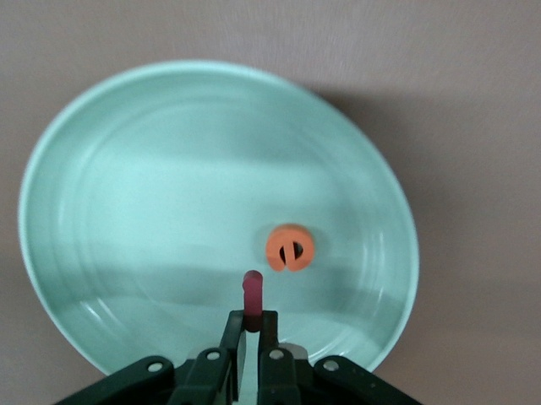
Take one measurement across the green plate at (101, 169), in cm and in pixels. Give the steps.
Physical size ≈ 18.4 cm
Opposite edges: (18, 220), (410, 213)
Size in the image = √((410 − 18)² + (220 − 213)²) = 392 px
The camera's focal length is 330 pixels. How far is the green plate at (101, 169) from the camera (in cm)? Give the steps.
Distance = focal length × physical size / size in the image = 330 × 18.4 / 392 = 15.5 cm
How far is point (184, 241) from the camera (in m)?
0.178
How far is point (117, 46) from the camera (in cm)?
15.0
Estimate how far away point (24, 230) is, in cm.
16.1
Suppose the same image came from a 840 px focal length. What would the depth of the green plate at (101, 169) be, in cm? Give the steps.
Distance = focal length × physical size / size in the image = 840 × 18.4 / 392 = 39.4 cm
